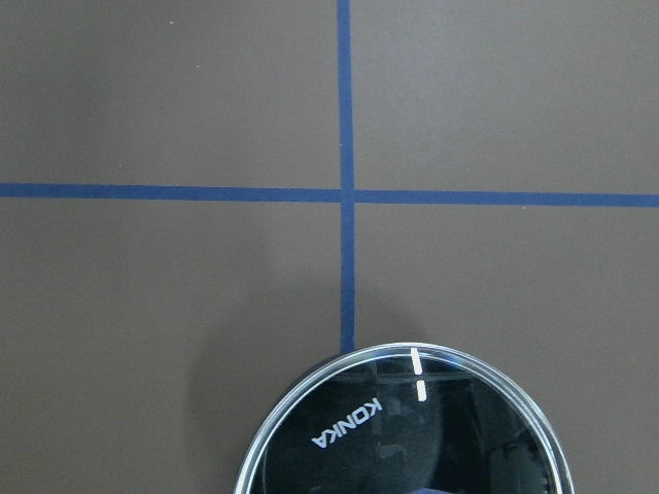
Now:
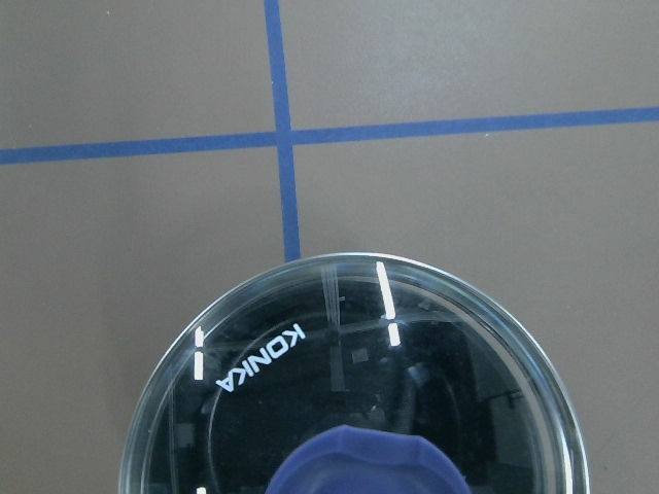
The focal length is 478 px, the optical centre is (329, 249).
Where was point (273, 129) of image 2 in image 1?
[338, 187]
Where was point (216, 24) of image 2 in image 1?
[293, 86]
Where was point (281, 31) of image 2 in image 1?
[351, 98]
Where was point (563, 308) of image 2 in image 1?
[578, 366]
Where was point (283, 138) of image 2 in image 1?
[347, 196]
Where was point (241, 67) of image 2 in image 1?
[313, 128]
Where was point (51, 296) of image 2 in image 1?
[131, 323]
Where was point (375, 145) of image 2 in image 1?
[426, 209]
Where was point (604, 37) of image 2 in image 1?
[631, 129]
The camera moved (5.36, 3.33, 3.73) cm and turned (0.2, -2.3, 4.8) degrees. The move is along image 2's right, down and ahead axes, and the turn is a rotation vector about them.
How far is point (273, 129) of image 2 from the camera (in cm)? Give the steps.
Same point in image 1: (338, 187)
Lens distortion: small
Corrected for the turn = (338, 187) rotated by (-0.2, 2.3, -4.8) degrees = (352, 187)
Shift in x = 352 - 273 = 79 px
Pixels from centre = 352 - 329 = 23 px
Depth = (focal length * move right - pixels from centre * move ahead) / shift = (478 * 5.36 - 23 * 3.73) / 79 = (2562.08 - 85.79) / 79 = 2476.29 / 79 = 31.3 cm
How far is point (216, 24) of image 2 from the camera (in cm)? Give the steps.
Same point in image 1: (293, 86)
Lens distortion: small
Corrected for the turn = (293, 86) rotated by (-0.2, 2.3, -4.8) degrees = (299, 91)
Shift in x = 299 - 216 = 83 px
Pixels from centre = 299 - 329 = -30 px
Depth = (focal length * move right - pixels from centre * move ahead) / shift = (478 * 5.36 - (-30) * 3.73) / 83 = (2562.08 - (-111.9)) / 83 = 2673.98 / 83 = 32.2 cm
